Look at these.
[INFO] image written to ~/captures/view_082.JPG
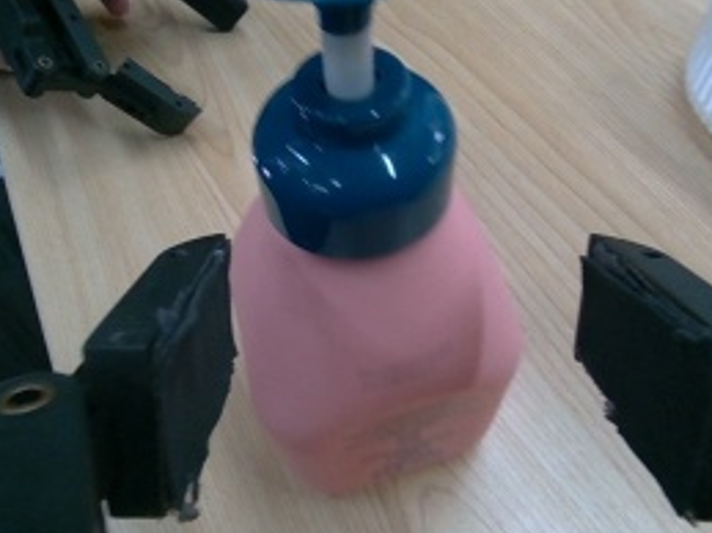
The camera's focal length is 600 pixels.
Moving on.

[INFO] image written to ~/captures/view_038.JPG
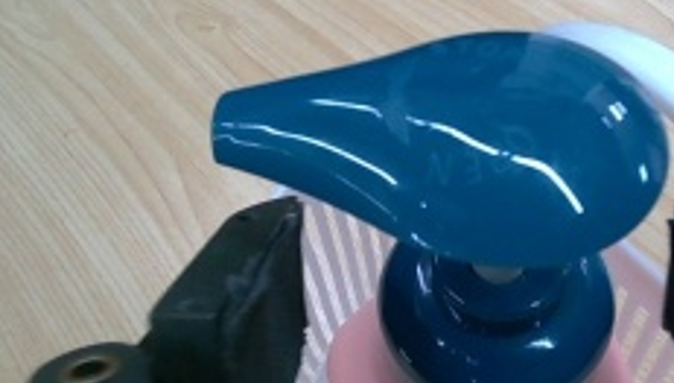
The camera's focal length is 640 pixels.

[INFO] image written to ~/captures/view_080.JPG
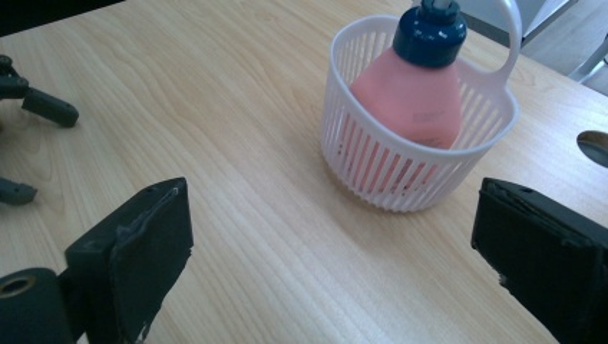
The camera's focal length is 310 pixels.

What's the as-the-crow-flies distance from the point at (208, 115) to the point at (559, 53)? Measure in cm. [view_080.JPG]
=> 173.2 centimetres
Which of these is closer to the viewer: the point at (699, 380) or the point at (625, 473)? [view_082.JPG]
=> the point at (699, 380)
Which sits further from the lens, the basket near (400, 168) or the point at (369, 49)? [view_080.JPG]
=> the point at (369, 49)
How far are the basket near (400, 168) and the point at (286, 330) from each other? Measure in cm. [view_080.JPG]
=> 12.6 centimetres
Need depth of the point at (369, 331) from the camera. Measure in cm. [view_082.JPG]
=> 12.0 centimetres
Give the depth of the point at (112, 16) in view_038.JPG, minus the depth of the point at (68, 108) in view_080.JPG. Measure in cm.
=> 9.9 centimetres
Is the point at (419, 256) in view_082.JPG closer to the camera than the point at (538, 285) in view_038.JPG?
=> no
